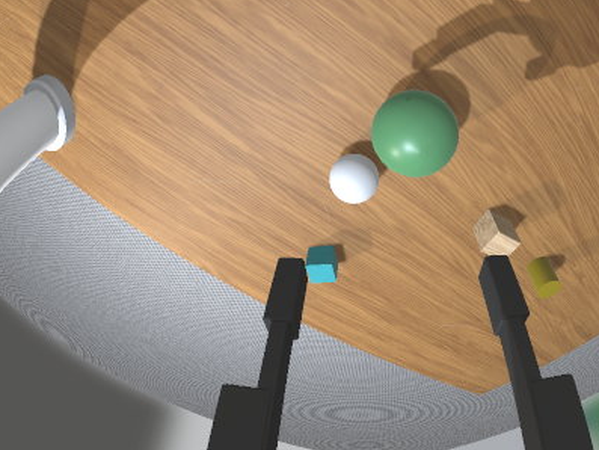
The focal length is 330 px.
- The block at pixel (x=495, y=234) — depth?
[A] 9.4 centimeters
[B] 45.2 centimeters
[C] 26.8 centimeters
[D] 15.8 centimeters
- [C]
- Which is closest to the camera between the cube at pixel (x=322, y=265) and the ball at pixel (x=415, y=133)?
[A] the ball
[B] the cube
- [A]
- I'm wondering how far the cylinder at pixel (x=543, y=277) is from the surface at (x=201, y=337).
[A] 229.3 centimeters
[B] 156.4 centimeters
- [A]
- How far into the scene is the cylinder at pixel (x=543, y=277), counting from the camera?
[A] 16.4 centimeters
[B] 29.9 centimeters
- [B]
